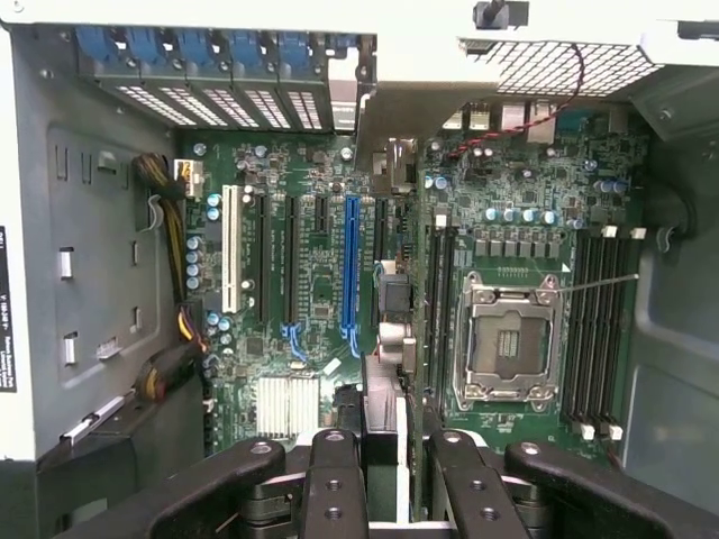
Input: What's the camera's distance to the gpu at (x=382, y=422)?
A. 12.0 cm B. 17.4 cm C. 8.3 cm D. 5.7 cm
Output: A. 12.0 cm
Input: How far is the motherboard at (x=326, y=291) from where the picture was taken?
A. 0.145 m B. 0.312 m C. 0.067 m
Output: B. 0.312 m
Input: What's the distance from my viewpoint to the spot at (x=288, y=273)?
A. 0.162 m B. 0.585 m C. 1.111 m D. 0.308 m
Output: D. 0.308 m
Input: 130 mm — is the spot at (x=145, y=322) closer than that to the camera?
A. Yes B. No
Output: B. No
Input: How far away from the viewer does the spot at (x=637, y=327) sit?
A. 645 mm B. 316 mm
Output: B. 316 mm
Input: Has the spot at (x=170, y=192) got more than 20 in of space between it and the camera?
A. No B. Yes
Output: A. No
